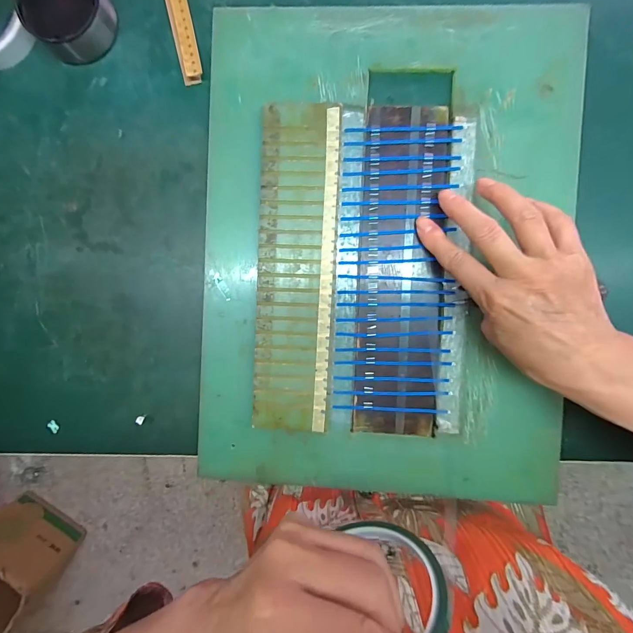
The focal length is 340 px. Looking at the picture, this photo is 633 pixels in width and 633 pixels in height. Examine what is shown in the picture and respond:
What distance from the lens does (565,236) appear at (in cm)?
24.3

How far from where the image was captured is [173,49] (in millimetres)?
274

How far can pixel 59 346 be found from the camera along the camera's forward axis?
290mm

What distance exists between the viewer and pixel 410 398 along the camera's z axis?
293mm

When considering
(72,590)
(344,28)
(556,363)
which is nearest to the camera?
(556,363)

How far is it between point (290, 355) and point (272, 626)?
0.170 metres

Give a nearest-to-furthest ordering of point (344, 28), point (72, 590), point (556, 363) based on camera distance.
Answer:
1. point (556, 363)
2. point (344, 28)
3. point (72, 590)

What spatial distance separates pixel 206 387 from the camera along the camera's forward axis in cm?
29.2

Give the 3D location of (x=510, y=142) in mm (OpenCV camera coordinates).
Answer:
(153, -139, 279)

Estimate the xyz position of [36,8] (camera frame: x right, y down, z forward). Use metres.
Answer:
(-0.223, -0.246, 0.248)

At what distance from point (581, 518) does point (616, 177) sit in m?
1.189

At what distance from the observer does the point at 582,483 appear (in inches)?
41.75

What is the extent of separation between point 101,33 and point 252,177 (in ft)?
0.585

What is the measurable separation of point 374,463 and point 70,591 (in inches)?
49.05

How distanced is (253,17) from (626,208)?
1.110 ft

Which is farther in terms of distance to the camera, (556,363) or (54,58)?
(54,58)

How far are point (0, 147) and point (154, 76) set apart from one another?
150mm

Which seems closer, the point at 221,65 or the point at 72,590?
the point at 221,65

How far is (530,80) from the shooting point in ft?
0.900

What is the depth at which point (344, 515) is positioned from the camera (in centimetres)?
29.1

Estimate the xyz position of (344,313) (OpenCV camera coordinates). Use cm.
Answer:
(2.2, -0.3, 28.8)

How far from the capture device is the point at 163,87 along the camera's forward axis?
27.4cm

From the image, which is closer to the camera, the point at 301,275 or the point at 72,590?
the point at 301,275
